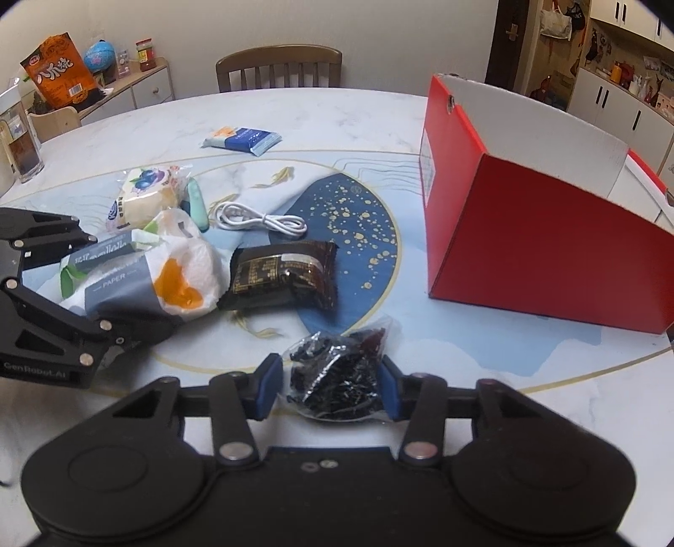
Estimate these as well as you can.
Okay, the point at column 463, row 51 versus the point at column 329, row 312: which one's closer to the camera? the point at column 329, row 312
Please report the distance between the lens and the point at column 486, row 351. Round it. roughly 18cm
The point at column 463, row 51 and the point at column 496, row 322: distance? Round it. roughly 124cm
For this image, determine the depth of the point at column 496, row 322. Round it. roughly 19cm
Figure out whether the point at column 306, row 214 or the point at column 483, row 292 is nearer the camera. the point at column 483, row 292
